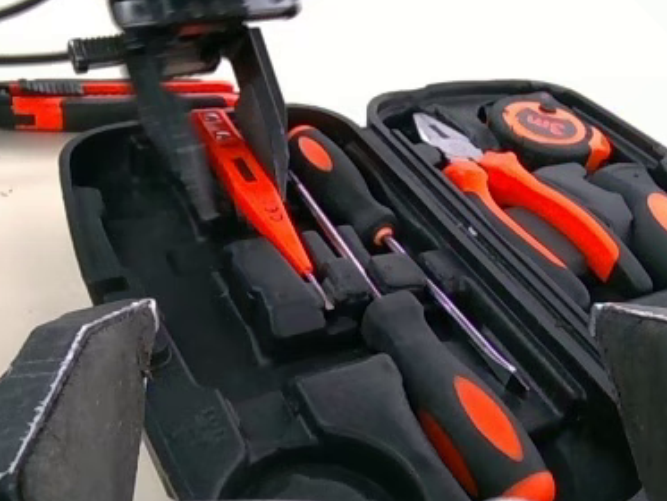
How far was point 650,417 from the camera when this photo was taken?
86 millimetres

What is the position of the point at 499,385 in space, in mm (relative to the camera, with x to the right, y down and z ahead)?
(57, 46, 240)

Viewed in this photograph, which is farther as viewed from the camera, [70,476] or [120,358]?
[120,358]

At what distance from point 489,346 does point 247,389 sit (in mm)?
86

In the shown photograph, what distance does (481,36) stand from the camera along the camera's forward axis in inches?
22.12

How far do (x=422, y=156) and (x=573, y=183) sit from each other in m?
0.07

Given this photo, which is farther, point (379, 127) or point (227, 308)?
point (379, 127)

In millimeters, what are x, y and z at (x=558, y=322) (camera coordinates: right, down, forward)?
(81, 26, 252)

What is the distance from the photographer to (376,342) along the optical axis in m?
0.24

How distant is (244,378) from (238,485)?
5.2 centimetres

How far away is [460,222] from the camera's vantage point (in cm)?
29.4

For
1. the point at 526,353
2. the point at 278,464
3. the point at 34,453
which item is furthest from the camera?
the point at 526,353

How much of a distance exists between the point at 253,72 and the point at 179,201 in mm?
63

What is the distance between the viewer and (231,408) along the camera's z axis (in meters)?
0.21

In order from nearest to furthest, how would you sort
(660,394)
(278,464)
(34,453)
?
1. (34,453)
2. (660,394)
3. (278,464)

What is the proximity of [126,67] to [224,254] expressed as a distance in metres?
0.09

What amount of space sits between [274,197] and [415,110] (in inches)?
5.20

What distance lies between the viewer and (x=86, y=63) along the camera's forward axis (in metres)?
0.30

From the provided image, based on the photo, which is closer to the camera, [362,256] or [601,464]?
[601,464]

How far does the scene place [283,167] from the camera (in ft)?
0.98

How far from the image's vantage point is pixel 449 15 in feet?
1.95

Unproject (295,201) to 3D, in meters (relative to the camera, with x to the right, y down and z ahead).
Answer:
(-0.016, -0.021, 0.307)

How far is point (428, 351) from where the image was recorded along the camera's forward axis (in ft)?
0.76
